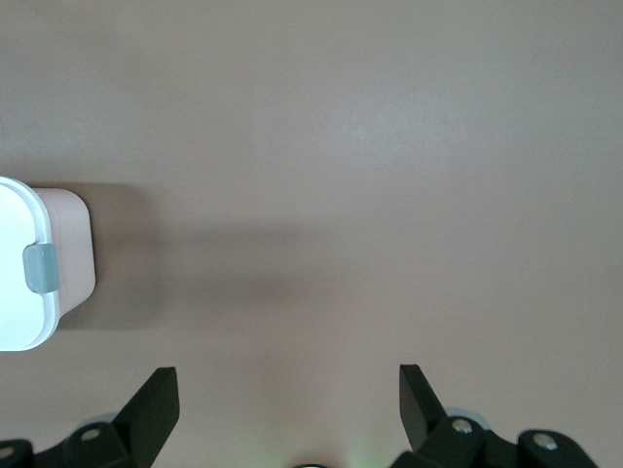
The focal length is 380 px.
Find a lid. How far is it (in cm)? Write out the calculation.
Position in the image: (29, 267)
Endpoints: (29, 187), (29, 348)
Apparent size = 348 − 187 = 161 px
Physical size ≈ 22.0 cm
Depth = focal length × physical size / apparent size = 380 × 22.0 / 161 = 51.9 cm
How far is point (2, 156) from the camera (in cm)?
61.9
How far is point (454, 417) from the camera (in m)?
0.11
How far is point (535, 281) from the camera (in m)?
0.62
